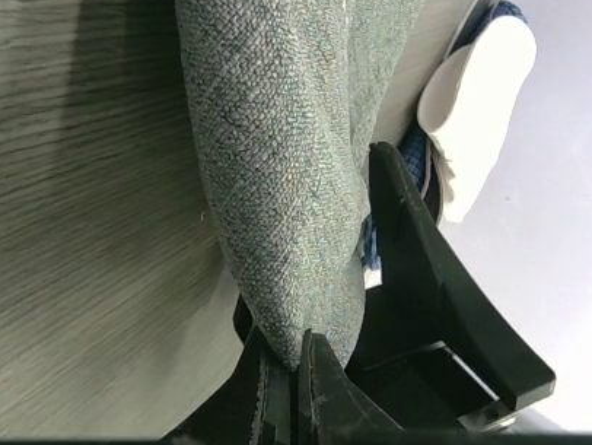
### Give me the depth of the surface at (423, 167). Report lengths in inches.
20.2 inches, roughly.

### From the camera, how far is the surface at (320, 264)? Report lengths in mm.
150 millimeters from the camera.

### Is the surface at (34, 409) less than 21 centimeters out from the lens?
Yep.

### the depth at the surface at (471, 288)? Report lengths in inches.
Roughly 9.2 inches from the viewpoint.

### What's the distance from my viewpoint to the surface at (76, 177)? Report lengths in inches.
Its depth is about 5.0 inches.

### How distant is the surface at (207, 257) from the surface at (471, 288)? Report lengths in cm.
I'd say 10.8 centimeters.

